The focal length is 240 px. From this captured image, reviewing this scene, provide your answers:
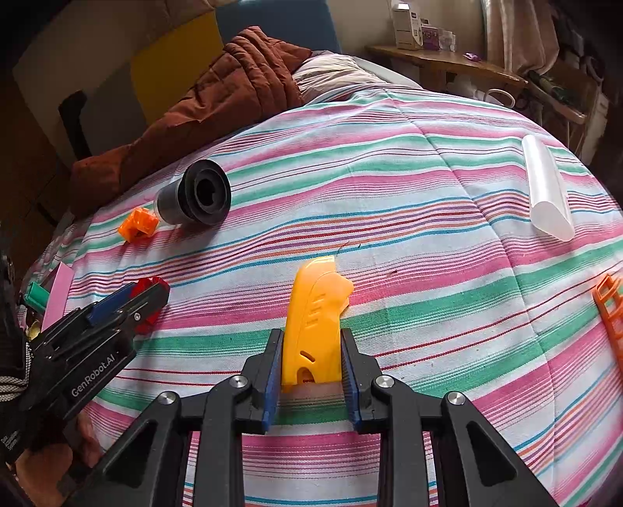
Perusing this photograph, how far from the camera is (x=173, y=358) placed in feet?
0.450

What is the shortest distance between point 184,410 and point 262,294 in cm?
9.5

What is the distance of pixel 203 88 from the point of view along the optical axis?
30.2 centimetres

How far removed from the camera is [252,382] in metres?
0.079

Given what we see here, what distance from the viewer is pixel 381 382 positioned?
77mm

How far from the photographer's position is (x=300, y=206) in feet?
0.618

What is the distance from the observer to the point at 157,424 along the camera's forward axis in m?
0.052

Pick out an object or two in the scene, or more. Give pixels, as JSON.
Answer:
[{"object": "clear tube", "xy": [545, 193]}]

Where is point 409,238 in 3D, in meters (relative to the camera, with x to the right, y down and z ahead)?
(0.067, -0.024, 0.152)

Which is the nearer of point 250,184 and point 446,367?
point 446,367

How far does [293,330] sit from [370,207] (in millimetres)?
113

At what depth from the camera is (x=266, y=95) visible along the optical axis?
0.292 m

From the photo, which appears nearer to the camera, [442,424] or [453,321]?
[442,424]

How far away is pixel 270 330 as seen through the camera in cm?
13.8

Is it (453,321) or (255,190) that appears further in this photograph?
(255,190)

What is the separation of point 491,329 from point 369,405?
9.3 centimetres

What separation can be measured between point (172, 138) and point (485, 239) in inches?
15.72

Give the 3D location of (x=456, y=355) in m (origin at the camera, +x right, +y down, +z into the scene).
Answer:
(0.079, 0.044, 0.106)
